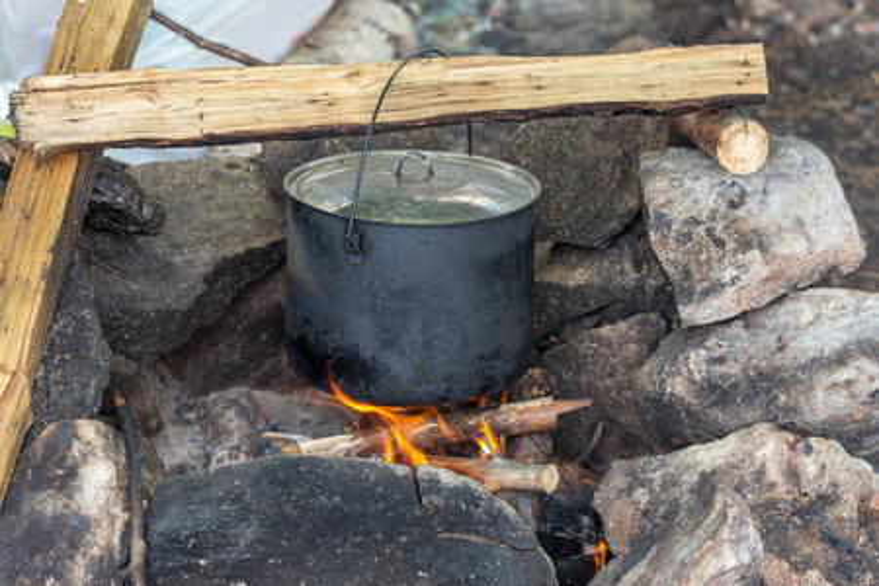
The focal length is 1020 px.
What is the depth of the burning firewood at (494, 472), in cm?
270.3
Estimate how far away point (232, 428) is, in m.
3.18
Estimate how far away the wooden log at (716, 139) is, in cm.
274.4
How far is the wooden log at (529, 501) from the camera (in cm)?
297.6
